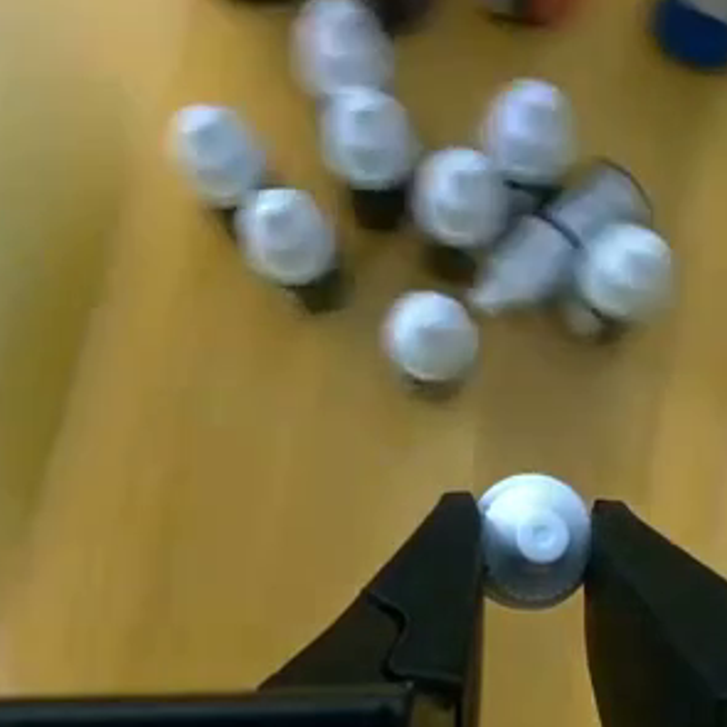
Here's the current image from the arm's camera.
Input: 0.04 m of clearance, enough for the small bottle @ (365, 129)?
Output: Yes
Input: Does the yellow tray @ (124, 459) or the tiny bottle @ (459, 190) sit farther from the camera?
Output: The yellow tray
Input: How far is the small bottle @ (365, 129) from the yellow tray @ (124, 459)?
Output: 0.100 m
